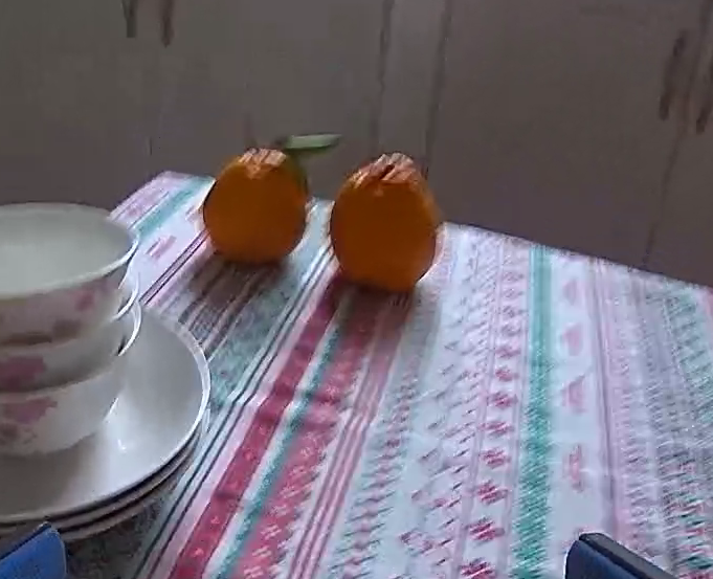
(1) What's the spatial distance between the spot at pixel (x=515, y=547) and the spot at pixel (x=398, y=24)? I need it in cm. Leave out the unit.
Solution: 90
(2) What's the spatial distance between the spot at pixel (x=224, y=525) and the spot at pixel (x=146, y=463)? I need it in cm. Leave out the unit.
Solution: 5
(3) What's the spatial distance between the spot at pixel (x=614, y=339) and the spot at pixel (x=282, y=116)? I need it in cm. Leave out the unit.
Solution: 78
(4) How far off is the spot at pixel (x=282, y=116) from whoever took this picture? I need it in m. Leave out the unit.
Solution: 1.20
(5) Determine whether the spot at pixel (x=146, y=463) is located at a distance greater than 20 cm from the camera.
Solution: yes
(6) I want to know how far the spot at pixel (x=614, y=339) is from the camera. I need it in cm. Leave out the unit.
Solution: 55
